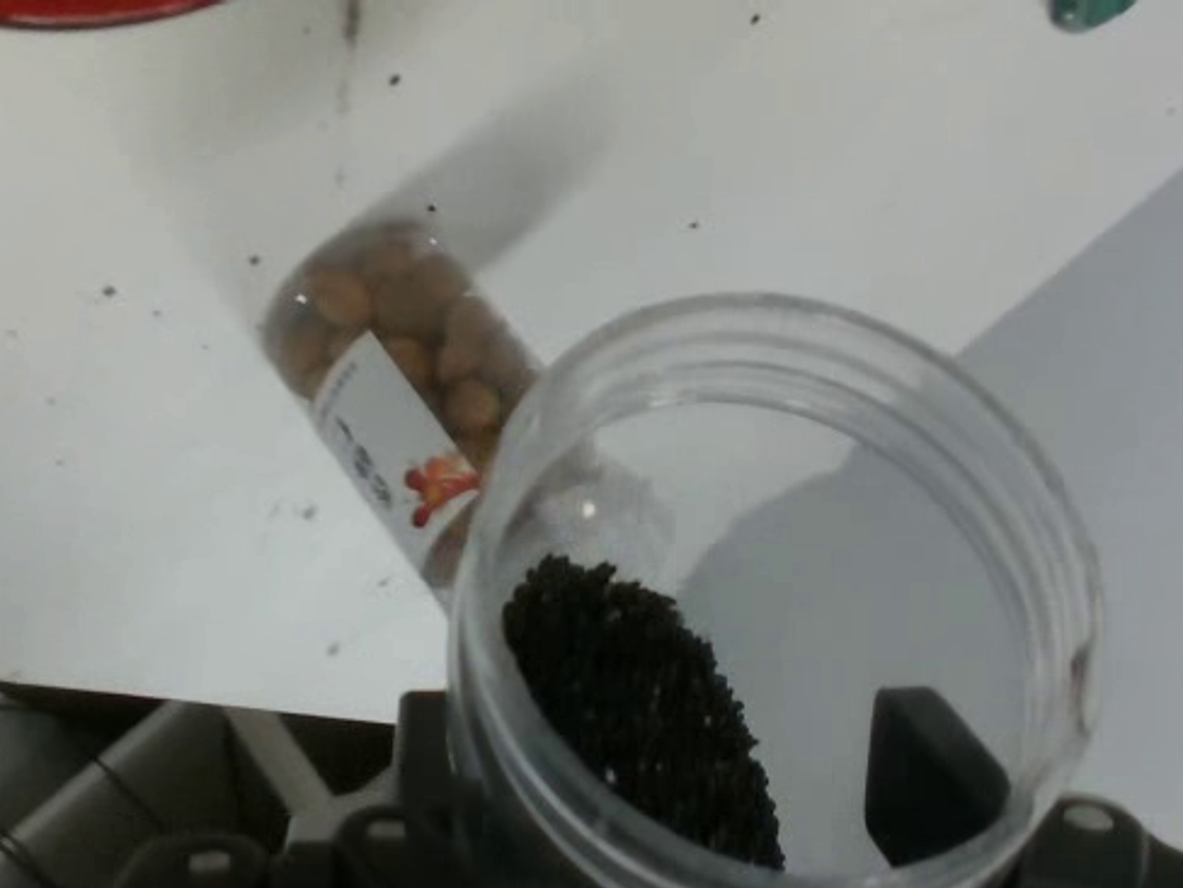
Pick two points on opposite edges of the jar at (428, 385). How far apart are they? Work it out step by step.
Actual size ≈ 5.9 cm
Endpoints: (337, 454), (506, 327)
Size in pixels = √((506 − 337)² + (454 − 327)²) = 211 px
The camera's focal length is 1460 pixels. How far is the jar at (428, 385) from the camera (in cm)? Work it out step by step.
Distance from the camera = focal length × actual size / size in pixels = 1460 × 5.9 / 211 = 40.8 cm
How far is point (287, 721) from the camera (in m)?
1.42
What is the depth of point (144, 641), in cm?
54.4
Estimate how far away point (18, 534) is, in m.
0.44
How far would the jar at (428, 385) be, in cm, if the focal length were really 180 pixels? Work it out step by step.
Distance from the camera = focal length × actual size / size in pixels = 180 × 5.9 / 211 = 5.0 cm
